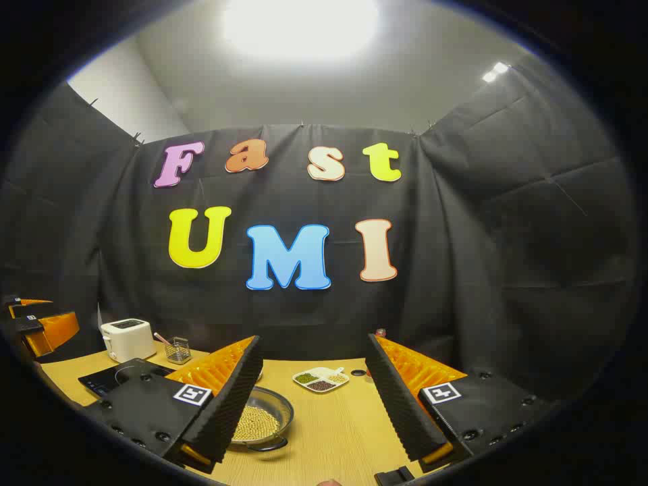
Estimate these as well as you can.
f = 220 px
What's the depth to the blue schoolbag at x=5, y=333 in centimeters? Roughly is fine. blue schoolbag not visible
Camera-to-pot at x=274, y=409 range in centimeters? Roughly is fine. 41
